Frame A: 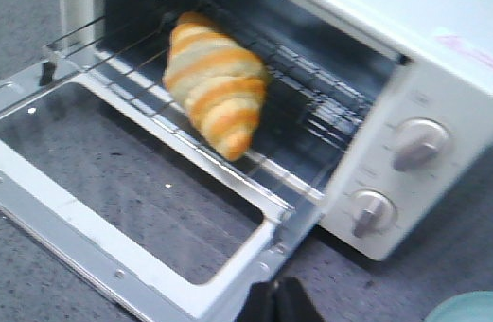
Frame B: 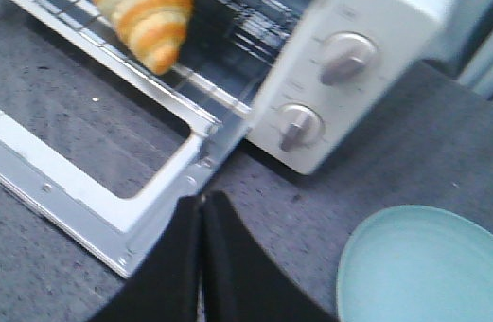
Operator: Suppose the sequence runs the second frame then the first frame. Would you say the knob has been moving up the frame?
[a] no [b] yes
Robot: [a]
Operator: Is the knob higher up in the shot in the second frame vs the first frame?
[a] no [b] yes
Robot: [b]
